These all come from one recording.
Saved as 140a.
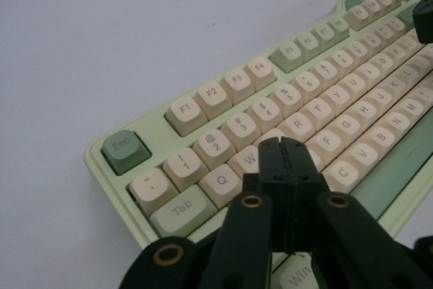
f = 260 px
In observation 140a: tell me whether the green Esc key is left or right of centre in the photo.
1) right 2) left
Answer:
2
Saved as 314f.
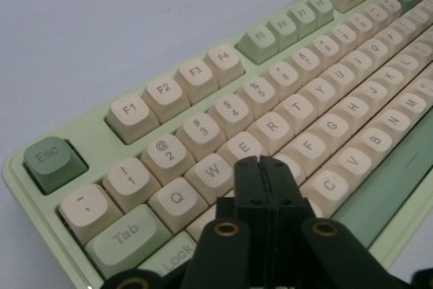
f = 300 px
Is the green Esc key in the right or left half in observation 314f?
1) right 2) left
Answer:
2
